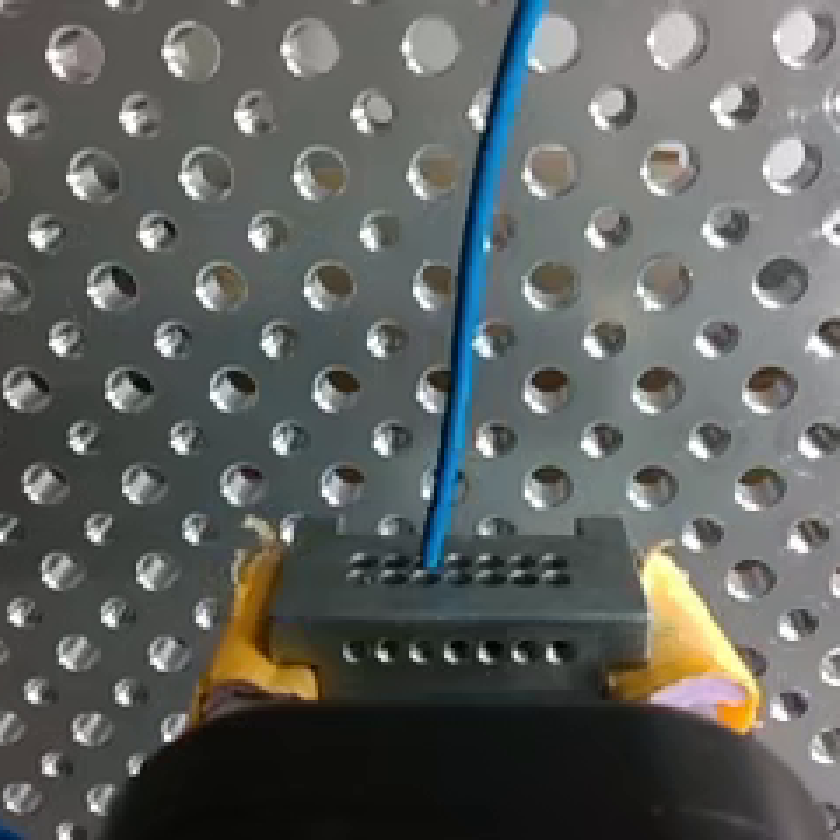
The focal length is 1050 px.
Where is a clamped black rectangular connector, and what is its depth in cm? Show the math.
Pixel: (512, 624)
Edge pixels: (271, 609), (645, 609)
Span in the image = 645 − 271 = 374 px
Physical span ≈ 4.4 cm
Depth = focal length × physical span / span in the image = 1050 × 4.4 / 374 = 12.4 cm
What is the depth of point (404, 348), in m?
0.196
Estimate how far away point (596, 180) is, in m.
0.181
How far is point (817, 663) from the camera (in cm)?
21.7
